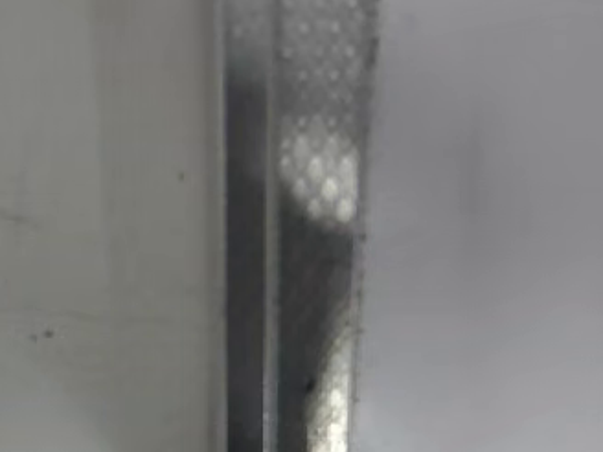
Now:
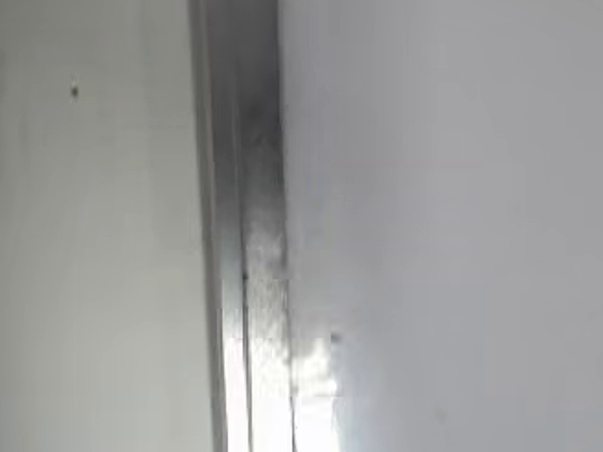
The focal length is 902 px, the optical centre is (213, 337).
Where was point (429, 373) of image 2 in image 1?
out of view
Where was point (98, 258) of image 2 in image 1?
out of view
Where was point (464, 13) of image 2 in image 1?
out of view
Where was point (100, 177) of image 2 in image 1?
[32, 442]
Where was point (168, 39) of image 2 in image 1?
[154, 224]
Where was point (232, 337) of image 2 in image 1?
out of view
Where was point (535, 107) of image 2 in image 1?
out of view
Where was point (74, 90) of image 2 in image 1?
out of view
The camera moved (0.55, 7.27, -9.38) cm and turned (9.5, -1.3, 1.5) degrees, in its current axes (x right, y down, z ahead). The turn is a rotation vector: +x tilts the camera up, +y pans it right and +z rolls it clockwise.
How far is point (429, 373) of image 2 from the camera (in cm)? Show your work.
Same point in image 1: out of view, so can't triangulate
Estimated depth: about 22.5 cm
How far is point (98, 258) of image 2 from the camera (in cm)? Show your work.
Same point in image 1: out of view, so can't triangulate
Estimated depth: about 21.7 cm
